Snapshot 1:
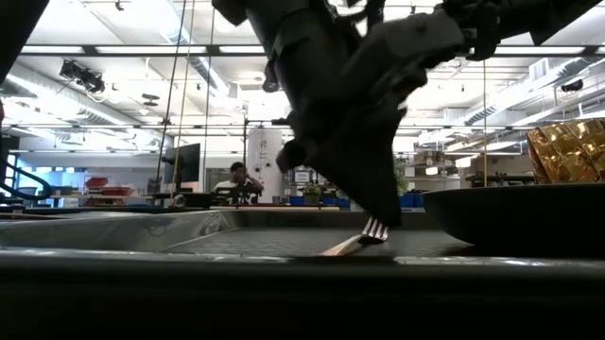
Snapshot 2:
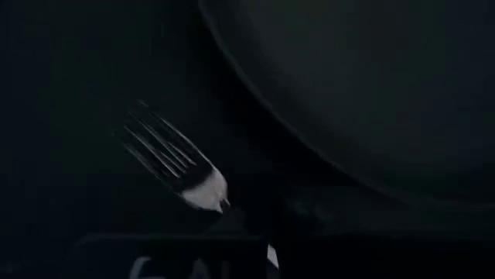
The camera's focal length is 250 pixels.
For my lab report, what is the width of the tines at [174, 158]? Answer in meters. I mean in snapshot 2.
0.02
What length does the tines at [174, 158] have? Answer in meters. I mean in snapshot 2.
0.05
